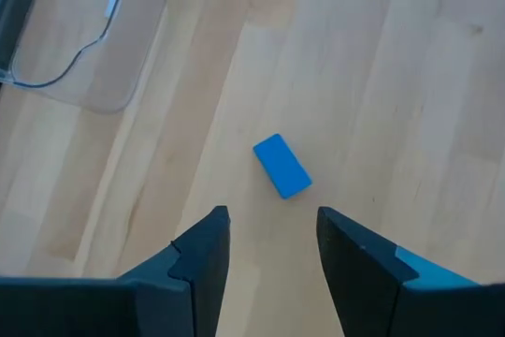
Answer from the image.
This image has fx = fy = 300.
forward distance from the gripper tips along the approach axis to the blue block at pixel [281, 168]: 18.5 cm
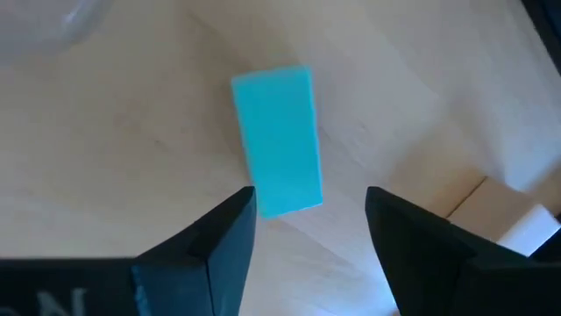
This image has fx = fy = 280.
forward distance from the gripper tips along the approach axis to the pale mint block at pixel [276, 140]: 2.1 cm
